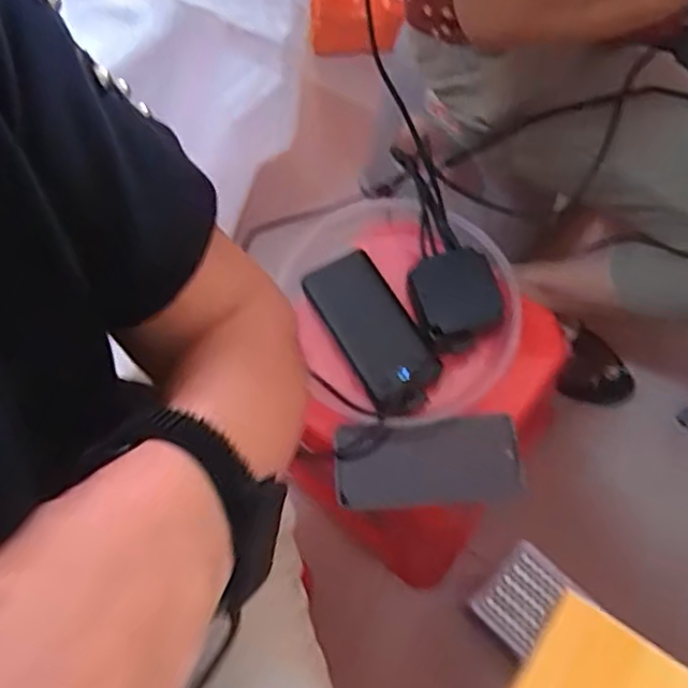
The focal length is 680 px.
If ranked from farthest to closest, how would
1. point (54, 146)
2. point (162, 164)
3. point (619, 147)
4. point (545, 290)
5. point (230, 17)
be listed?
point (545, 290) → point (230, 17) → point (619, 147) → point (162, 164) → point (54, 146)

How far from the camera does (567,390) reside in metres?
0.93

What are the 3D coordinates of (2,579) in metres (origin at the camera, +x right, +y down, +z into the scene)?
(-0.067, 0.046, 0.138)

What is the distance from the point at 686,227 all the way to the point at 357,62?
2.040ft

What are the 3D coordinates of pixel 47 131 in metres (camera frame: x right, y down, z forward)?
(-0.092, -0.066, 0.216)

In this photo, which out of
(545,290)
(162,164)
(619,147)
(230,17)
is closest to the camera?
(162,164)

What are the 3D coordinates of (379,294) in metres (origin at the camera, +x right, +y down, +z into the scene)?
(0.034, -0.047, 0.654)

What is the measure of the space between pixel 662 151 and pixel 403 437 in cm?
34.1

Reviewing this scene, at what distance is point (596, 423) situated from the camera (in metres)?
0.94

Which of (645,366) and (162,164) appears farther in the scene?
(645,366)

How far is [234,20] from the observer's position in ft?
2.21

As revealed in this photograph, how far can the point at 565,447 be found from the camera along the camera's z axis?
0.91 m

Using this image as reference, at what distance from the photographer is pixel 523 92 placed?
0.61m

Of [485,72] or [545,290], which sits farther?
[545,290]

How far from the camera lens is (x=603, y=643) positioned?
0.35 metres

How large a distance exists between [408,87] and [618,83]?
25.3 cm

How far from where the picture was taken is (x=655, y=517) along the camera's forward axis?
948 millimetres

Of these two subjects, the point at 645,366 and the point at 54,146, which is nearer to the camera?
the point at 54,146

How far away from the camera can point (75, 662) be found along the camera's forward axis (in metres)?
0.13

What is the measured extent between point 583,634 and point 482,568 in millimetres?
518

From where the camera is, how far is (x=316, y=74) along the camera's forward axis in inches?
42.98

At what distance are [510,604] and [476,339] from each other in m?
0.31

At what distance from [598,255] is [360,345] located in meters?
0.30
